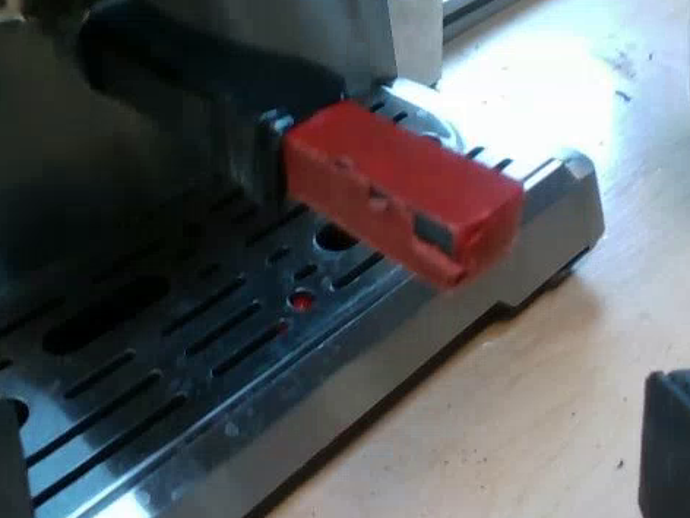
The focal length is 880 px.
Report the point-to-point distance between pixel (x=393, y=148) and pixel (x=399, y=351). Use centimeters.
They're about 18.9 cm apart.
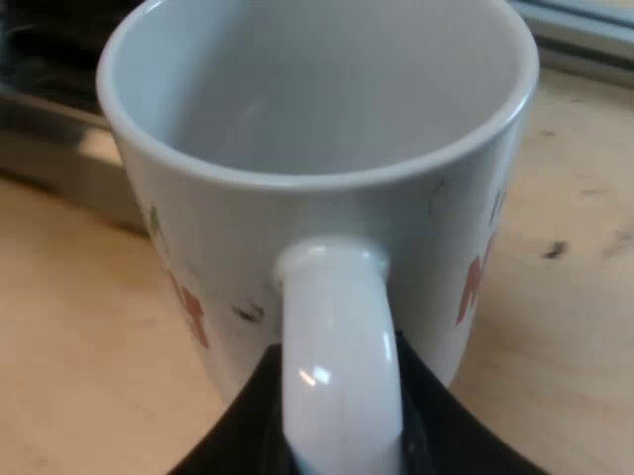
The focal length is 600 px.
Report the point-to-point distance between pixel (x=150, y=18) and pixel (x=601, y=196). Use centimeters.
They're about 26.2 cm apart.
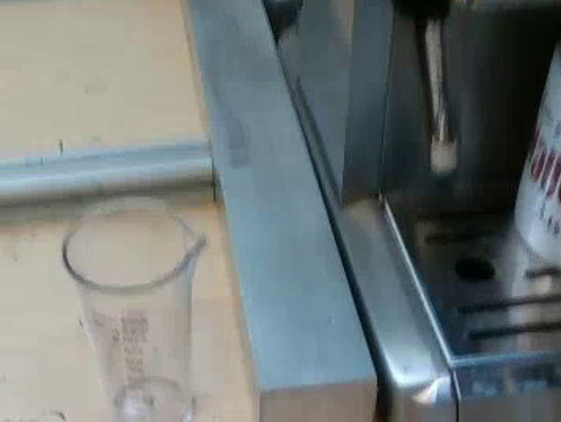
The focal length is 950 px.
Report the point-to-point distance between pixel (x=71, y=153) and pixel (x=157, y=46). Use centimeters.
They're about 16.7 cm apart.
